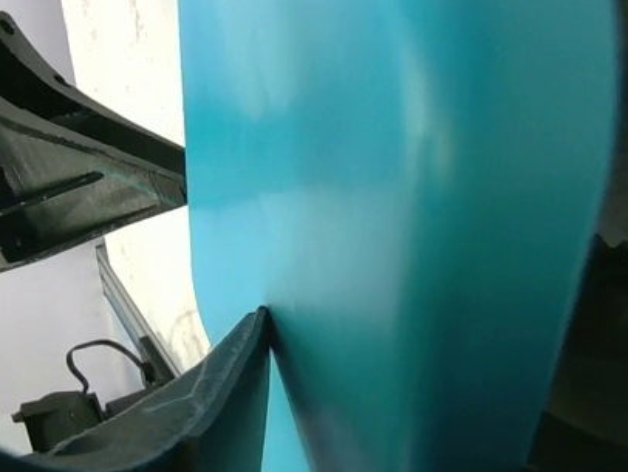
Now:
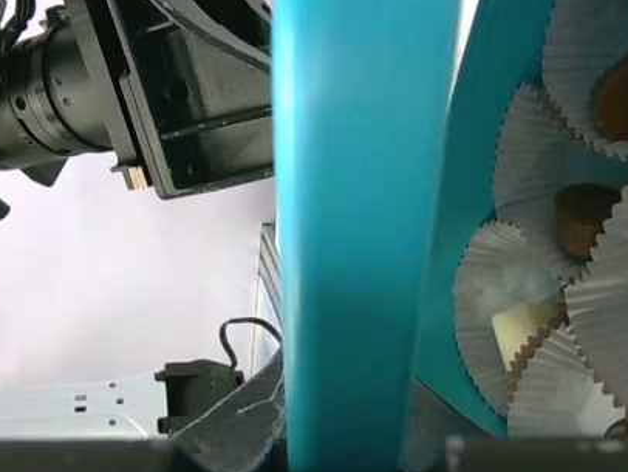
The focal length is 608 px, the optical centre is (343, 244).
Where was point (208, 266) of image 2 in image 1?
[49, 299]
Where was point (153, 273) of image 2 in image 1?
out of view
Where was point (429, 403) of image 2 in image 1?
on the gripper
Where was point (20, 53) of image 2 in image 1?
out of view
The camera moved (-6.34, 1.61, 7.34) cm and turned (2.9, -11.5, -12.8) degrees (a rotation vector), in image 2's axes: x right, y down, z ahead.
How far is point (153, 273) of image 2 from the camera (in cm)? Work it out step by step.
Same point in image 1: out of view, so can't triangulate
Depth ≈ 81.1 cm
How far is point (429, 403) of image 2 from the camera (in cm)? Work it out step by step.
Same point in image 1: it moves with the camera, so can't triangulate
Depth ≈ 9.1 cm
